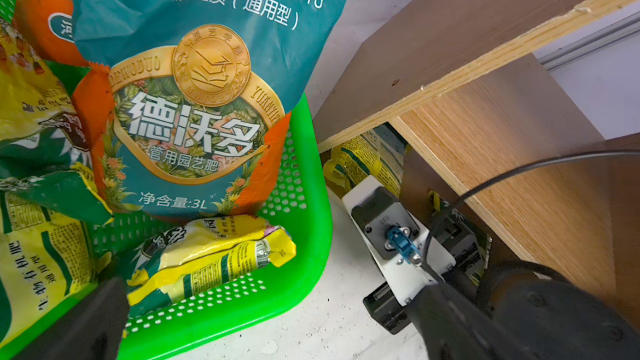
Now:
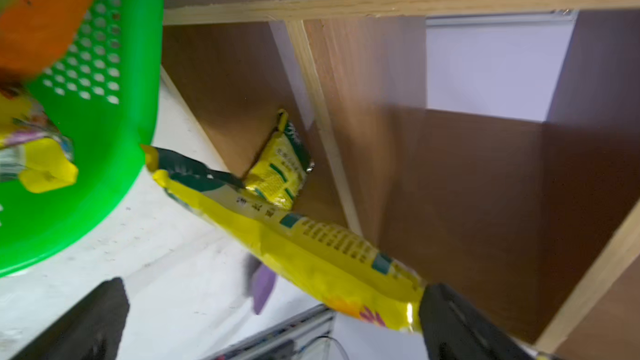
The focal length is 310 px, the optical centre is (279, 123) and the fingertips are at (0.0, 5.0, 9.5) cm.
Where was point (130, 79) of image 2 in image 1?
[309, 189]
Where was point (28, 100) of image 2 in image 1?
[262, 219]
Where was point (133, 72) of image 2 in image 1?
[310, 184]
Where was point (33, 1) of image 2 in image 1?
[263, 162]
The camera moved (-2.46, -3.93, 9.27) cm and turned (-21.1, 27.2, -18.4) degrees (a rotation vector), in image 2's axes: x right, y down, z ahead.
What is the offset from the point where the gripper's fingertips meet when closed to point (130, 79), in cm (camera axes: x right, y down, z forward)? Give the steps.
In image 1: (309, 189)
Lens distortion: small, but non-square pixels can throw off triangulation
Depth ≈ 18.2 cm
Right of the camera ≈ -8.8 cm
Down from the camera ≈ -2.4 cm
From the fingertips = (right, down, depth) - fingertips = (-8.8, -2.4, 18.2) - (0.0, 5.0, 9.5) = (-8.8, -7.4, 8.7) cm
Between the fingers? no
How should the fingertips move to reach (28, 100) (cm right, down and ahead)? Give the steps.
In image 1: (262, 219)
Lens distortion: small
With the camera's turn undone = (262, 219) rotated by (21.1, -27.2, 18.4) degrees = (87, 70)
Parallax in x = 87 - 28 = 59 px
Pixels from centre = 87 - 279 = -192 px
Depth = (focal length * move right - pixels from centre * move ahead) / parallax = (310 * (-2.46) - (-192) * 9.27) / 59 = (-762.6 - (-1779.84)) / 59 = 1017.24 / 59 = 17.2 cm
Right of the camera = (x - centre x) * depth / focal length = (28 - 279) * 17.2 / 310 = -13.9 cm
Down from the camera = (y - centre y) * depth / focal length = (100 - 123) * 17.2 / 310 = -1.3 cm
From the fingertips = (right, down, depth) - fingertips = (-13.9, -1.3, 17.2) - (0.0, 5.0, 9.5) = (-13.9, -6.3, 7.7) cm
Between the fingers? no
